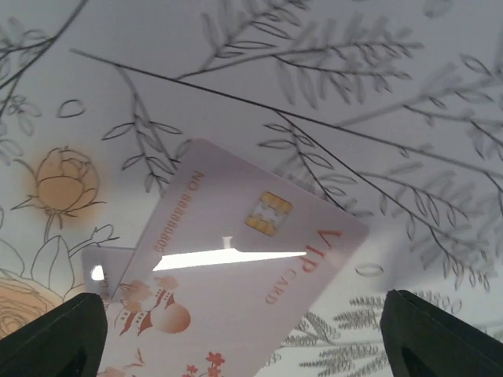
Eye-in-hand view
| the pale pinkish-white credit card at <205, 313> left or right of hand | left |
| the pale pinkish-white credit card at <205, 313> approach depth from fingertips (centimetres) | 0.7 |
